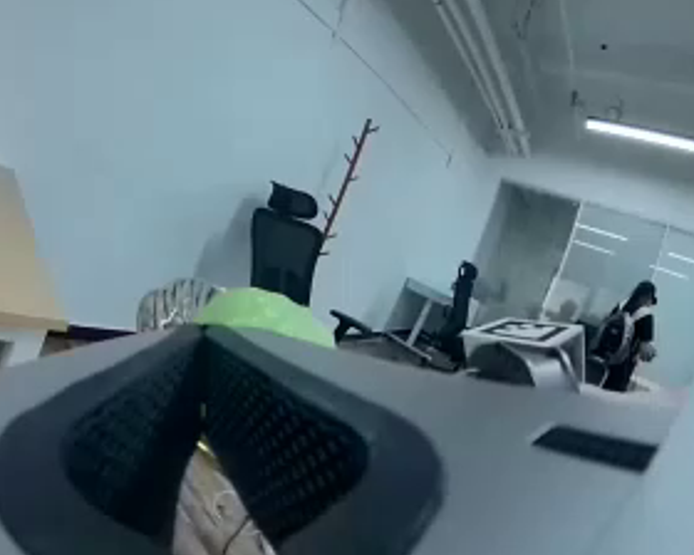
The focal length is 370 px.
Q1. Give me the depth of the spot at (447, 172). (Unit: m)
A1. 4.09 metres

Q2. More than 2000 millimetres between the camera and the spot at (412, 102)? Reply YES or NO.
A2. YES

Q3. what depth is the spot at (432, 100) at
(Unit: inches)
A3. 128 inches

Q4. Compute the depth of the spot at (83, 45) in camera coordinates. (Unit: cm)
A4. 94 centimetres

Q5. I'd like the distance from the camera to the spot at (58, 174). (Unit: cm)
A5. 111 centimetres

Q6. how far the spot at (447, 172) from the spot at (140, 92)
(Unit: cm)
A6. 346 centimetres

